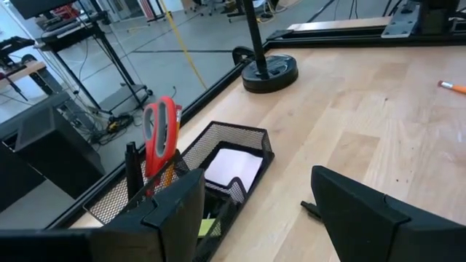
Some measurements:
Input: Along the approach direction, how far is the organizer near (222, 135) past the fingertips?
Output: 10.6 inches ahead.
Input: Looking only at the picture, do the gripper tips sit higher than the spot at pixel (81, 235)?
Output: Yes.
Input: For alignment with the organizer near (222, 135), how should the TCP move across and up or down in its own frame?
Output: The in-plane displacement from the gripper axis to the organizer near (222, 135) amounts to 1.3 inches left and 3.2 inches down.
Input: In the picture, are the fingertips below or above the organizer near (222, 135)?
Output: The fingertips appear below the organizer near (222, 135) in the picture.
